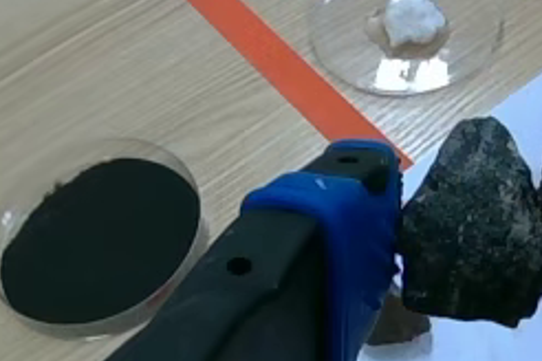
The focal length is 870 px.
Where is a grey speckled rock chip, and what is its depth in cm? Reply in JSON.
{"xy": [470, 243], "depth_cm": 13.2}
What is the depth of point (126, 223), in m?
0.350
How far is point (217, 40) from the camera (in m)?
0.412
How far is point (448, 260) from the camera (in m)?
0.133
